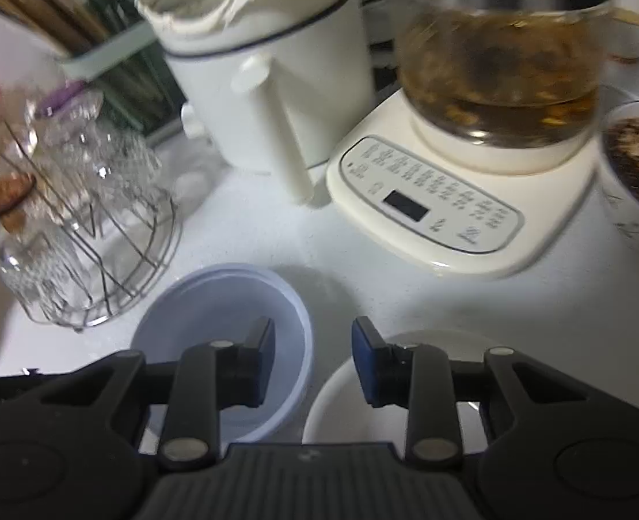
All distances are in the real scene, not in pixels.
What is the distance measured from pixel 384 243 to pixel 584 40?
17.7cm

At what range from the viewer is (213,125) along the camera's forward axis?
0.343 m

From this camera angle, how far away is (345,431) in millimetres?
211

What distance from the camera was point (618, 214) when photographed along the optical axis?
0.223 meters

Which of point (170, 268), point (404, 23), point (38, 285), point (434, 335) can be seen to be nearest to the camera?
point (434, 335)

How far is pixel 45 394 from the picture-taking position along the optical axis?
68 mm

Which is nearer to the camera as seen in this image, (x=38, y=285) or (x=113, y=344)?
(x=38, y=285)

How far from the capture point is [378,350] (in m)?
0.105

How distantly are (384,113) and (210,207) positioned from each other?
0.561ft

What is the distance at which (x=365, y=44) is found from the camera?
325mm

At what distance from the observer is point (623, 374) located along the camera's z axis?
20.7 centimetres

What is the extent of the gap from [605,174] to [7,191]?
1.317 ft

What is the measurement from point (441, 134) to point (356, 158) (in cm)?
6.8

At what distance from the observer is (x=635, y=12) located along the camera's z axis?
1.083 feet

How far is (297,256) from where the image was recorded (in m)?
0.317

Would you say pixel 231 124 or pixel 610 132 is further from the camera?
pixel 231 124

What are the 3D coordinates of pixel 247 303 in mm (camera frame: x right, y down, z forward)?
(-46, 28, 269)

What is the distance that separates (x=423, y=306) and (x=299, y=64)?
7.28 inches

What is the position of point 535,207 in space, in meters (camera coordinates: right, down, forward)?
(0.138, -0.031, 0.248)

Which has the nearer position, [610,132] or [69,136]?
[610,132]

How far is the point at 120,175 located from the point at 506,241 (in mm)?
280

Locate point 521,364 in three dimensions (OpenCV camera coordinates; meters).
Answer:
(0.044, 0.023, 0.084)

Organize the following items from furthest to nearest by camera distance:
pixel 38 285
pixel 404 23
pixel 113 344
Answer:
pixel 113 344
pixel 38 285
pixel 404 23
